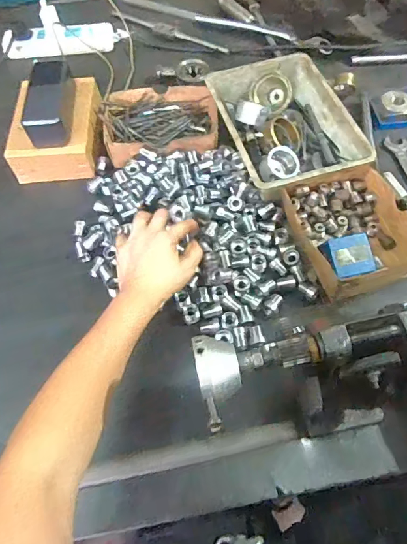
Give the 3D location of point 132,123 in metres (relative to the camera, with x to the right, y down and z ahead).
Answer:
(-0.112, -0.234, 0.661)

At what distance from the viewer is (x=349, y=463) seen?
0.46 metres

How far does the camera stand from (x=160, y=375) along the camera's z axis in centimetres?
50.8

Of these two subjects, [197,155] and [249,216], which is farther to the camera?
[197,155]

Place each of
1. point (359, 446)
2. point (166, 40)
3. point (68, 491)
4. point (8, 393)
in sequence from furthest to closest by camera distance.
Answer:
point (166, 40), point (8, 393), point (359, 446), point (68, 491)

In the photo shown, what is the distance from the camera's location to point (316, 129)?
65.8 cm

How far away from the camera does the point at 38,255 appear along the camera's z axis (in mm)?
588

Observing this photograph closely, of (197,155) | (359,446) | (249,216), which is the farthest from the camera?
(197,155)

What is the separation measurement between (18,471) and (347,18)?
0.93 metres

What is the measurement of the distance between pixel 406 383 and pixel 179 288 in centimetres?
26.3

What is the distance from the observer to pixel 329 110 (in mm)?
627

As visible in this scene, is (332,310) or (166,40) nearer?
(332,310)

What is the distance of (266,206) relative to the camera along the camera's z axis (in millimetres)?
584

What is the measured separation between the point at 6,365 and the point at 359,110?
642mm

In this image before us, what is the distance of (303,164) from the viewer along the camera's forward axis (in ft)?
2.07

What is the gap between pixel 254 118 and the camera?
631mm

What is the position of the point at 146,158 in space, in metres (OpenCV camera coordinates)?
(-0.082, -0.166, 0.614)

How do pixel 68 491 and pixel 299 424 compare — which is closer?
pixel 68 491

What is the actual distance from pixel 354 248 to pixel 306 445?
234 millimetres

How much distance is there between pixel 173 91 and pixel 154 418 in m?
0.50

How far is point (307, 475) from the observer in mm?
450

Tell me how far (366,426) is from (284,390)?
0.305 feet

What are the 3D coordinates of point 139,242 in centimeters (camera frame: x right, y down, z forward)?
(-7.6, -3.7, 51.2)
